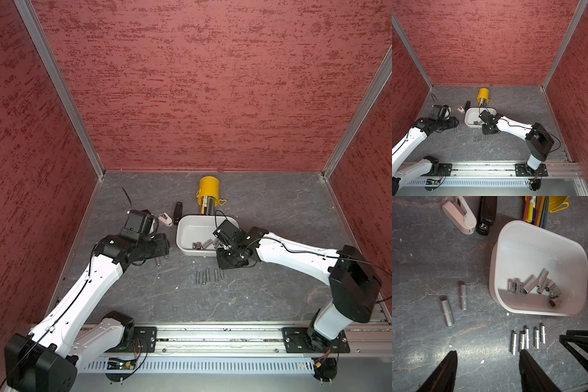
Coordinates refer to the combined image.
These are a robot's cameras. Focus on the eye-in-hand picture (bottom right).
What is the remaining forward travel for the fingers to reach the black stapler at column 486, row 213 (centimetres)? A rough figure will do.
19 cm
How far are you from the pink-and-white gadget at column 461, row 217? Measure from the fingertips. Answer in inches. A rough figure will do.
9 in
